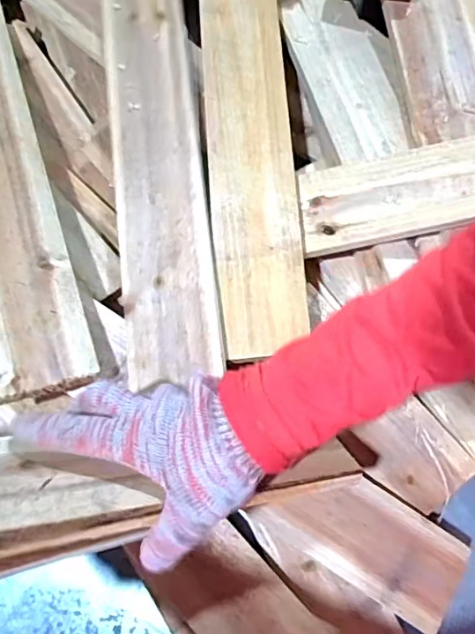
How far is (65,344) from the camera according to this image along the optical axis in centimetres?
41.7

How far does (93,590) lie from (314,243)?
0.379 meters

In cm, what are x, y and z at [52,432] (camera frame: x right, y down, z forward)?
(-10.6, 6.7, 29.9)

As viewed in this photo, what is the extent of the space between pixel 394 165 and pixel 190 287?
21.5 cm

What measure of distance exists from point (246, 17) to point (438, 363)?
41.5 cm

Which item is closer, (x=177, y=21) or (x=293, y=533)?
(x=293, y=533)

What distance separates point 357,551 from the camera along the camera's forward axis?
40.5 cm

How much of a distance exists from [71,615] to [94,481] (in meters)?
0.248

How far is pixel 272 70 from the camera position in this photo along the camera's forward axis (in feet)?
1.686

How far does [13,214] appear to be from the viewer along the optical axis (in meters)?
0.470

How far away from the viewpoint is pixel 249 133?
1.594 ft

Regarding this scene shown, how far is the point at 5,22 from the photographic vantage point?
586 millimetres

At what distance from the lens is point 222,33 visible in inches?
20.66

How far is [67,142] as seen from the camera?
1.875 feet

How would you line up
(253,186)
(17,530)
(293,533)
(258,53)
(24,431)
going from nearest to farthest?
(17,530) < (24,431) < (293,533) < (253,186) < (258,53)

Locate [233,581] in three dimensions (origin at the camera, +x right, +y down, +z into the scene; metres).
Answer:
(-0.003, 0.226, 0.427)

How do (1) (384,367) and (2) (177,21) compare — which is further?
(2) (177,21)

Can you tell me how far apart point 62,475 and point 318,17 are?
0.504m

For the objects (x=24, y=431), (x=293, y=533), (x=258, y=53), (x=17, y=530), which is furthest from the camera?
(x=258, y=53)

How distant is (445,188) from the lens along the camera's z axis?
1.469 ft

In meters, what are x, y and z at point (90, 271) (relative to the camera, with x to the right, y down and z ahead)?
(-0.137, -0.042, 0.497)

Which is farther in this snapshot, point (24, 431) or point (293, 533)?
point (293, 533)

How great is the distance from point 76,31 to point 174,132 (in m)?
0.184
